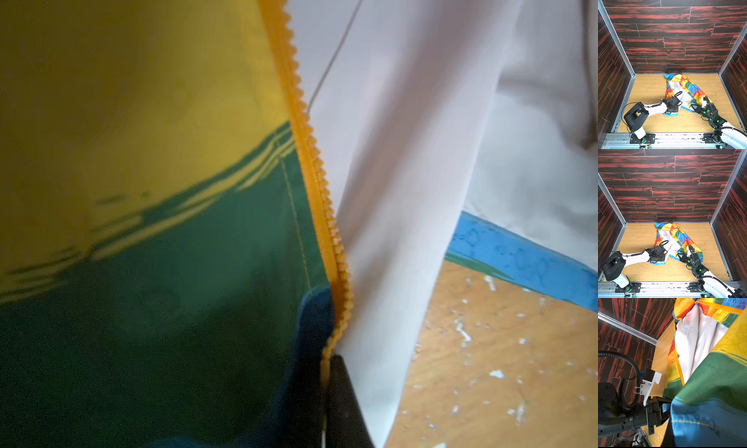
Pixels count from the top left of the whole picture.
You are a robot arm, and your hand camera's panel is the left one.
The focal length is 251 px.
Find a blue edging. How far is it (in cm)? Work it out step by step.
Location: (535, 263)
Opposite edges: (556, 298), (572, 259)
Apparent span = √((572 − 556)² + (298 − 259)²) = 42 px
Physical span ≈ 2.3 cm
Depth = focal length × physical span / apparent span = 251 × 2.3 / 42 = 13.7 cm
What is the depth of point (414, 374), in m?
0.129
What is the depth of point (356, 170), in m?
0.093
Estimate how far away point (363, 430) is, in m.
0.061
